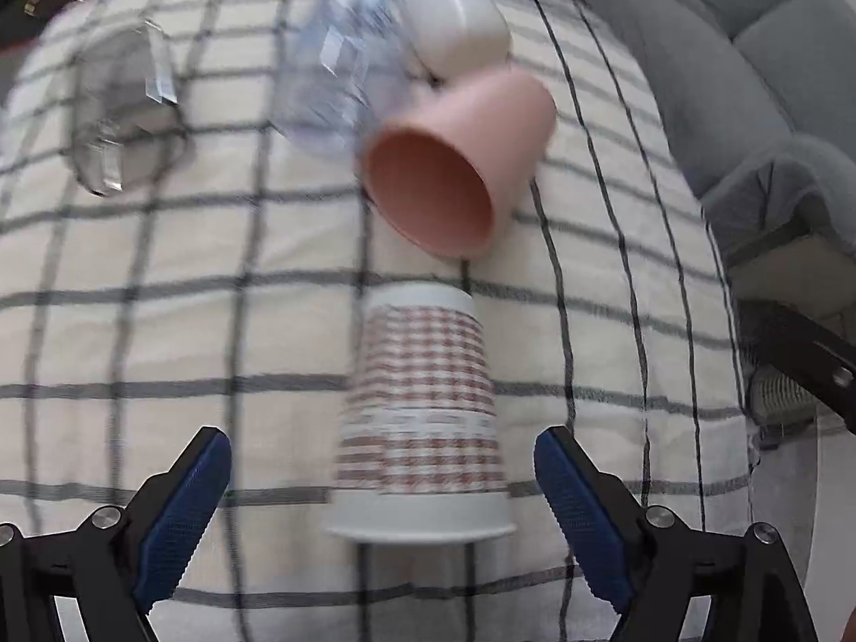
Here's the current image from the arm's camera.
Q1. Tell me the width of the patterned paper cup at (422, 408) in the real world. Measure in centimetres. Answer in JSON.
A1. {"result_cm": 5.7}

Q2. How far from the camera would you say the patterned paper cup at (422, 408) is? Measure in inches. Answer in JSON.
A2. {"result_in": 5.5}

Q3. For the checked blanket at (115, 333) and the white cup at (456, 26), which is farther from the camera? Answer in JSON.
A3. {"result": "white cup"}

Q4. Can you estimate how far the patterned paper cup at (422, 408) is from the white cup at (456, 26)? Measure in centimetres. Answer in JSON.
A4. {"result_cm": 23.7}

